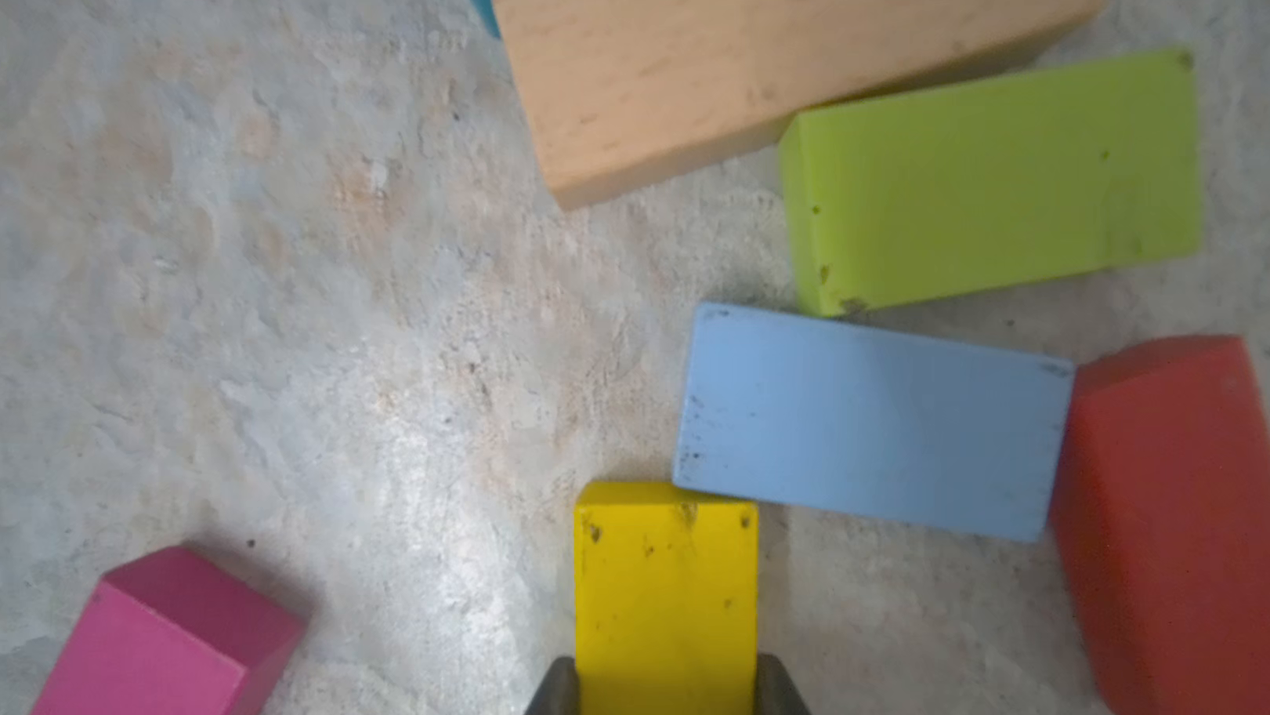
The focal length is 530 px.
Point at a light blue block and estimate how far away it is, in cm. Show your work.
Position in the image: (868, 419)
Endpoints: (684, 393), (1060, 452)
Apparent size = √((1060 - 684)² + (452 - 393)²) = 381 px
True size ≈ 6.0 cm
Distance = focal length × true size / apparent size = 530 × 6.0 / 381 = 8.3 cm
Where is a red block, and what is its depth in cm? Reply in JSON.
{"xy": [1184, 541], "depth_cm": 8.5}
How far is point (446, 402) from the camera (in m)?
0.100
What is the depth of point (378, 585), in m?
0.102
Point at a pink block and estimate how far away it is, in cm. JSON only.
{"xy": [135, 687], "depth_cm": 8.8}
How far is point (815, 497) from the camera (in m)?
0.085
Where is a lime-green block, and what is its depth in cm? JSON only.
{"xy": [990, 183], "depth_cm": 8.2}
